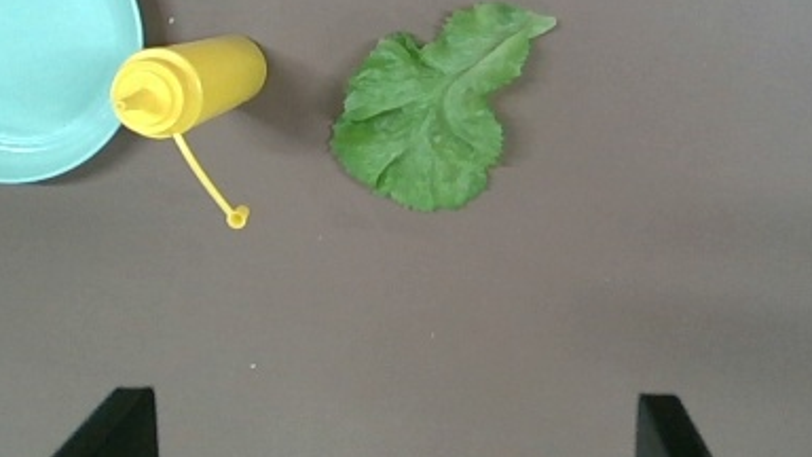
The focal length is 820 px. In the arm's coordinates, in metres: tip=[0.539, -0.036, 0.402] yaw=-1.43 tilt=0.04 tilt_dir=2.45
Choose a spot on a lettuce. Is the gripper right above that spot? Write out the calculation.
Lettuce: at (436, 106)
Where the gripper would land: (454, 119)
Error right in the picture: about -0.012 m
Error up in the picture: about 0.009 m
Picture right, in the arm's axes = (cos(yaw), sin(yaw)) = (cos(-1.43), sin(-1.43)) = (0.140, -0.990)
Picture up, in the arm's axes = (-sin(yaw), cos(yaw)) = (0.990, 0.140)
Move = error right * picture right + error up * picture up = -0.012 * (0.140, -0.990) + 0.009 * (0.990, 0.140) = (0.007, 0.013) m
Goal = tip + move = (0.539, -0.036) + (0.007, 0.013) = (0.546, -0.023) m
Length of the move = sqrt(0.007^2 + 0.013^2) = 0.015 m
Lined up (within 0.02 m)? 0.015 < 0.02, so yes
